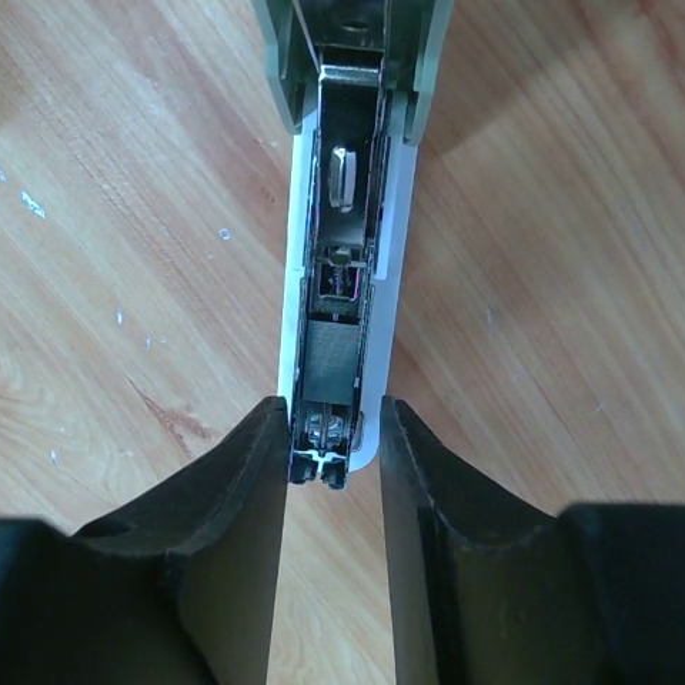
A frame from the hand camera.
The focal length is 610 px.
Which way is the stapler located at (350, 49) from the fingertips, left or right, and how far? [centimeters]

For the stapler located at (350, 49): 0.9 cm right.

Along the direction of approach, how far does the stapler located at (350, 49) lie ahead of the tips? [centimeters]

3.5 cm in the pointing direction.

